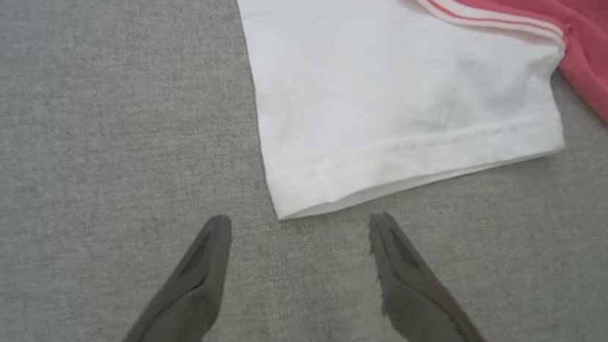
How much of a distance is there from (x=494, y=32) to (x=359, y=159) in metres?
0.092

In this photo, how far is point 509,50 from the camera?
6.36 inches

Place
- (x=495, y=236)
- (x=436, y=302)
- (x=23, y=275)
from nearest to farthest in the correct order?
(x=436, y=302)
(x=23, y=275)
(x=495, y=236)

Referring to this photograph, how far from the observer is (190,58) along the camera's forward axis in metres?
0.147

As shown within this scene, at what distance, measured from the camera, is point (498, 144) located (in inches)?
6.07

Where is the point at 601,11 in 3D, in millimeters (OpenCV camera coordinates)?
(144, -77, 172)

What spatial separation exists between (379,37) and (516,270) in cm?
11.5

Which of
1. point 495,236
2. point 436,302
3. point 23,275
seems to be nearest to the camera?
point 436,302

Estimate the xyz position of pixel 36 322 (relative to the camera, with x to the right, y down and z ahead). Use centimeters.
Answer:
(-8.6, 4.8, 10.8)

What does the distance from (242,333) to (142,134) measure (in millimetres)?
81

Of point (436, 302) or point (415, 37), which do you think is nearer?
point (436, 302)

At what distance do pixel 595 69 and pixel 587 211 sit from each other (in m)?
0.071

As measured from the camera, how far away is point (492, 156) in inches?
6.03

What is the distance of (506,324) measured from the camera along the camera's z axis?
0.454ft

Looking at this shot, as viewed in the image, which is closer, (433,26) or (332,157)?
(332,157)

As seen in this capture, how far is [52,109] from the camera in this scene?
0.130 meters

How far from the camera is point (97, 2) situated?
15.1 cm

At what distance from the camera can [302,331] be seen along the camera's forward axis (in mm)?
122

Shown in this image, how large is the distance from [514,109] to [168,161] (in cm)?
14.6

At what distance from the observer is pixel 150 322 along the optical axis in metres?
0.067

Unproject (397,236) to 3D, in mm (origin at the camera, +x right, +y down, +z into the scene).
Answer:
(24, 17, 91)

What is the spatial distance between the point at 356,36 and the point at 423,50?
30mm

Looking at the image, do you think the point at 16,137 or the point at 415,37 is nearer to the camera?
the point at 16,137
